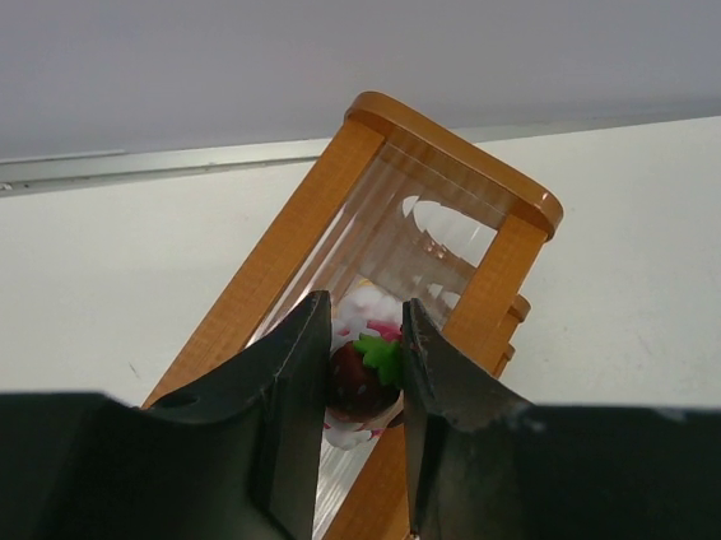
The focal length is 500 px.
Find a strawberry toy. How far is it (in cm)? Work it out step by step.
Location: (366, 366)
Edges: (361, 422), (368, 335)
Apparent size = √((368 - 361)² + (422 - 335)²) = 87 px
Real size ≈ 2.3 cm
Distance = focal length × real size / apparent size = 500 × 2.3 / 87 = 13.2 cm
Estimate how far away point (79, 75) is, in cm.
41.3
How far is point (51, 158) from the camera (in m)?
0.53
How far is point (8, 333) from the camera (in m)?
0.47
